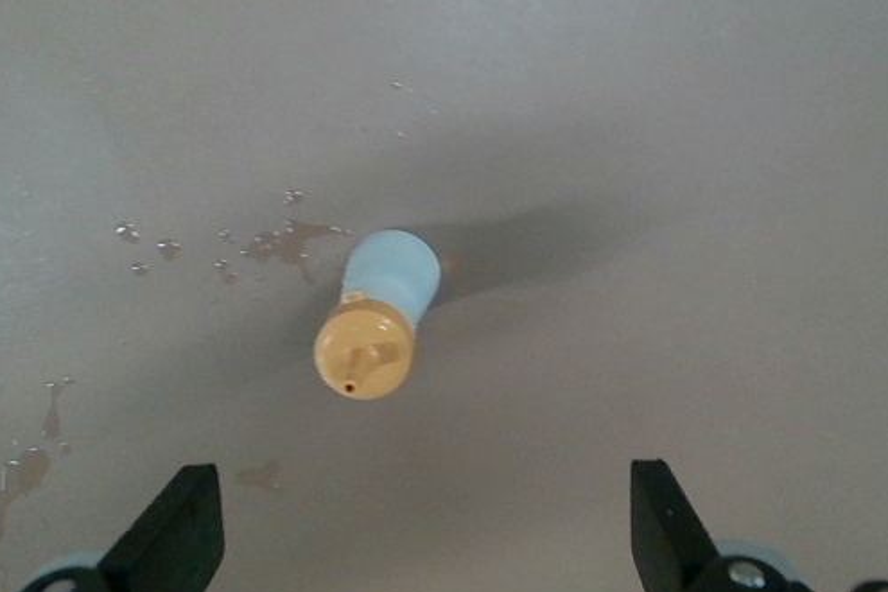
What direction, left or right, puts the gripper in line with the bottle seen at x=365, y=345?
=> left
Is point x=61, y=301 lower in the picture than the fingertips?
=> no
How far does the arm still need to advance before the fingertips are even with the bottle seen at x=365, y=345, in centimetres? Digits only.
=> 21
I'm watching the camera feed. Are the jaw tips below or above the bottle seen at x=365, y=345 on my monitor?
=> below
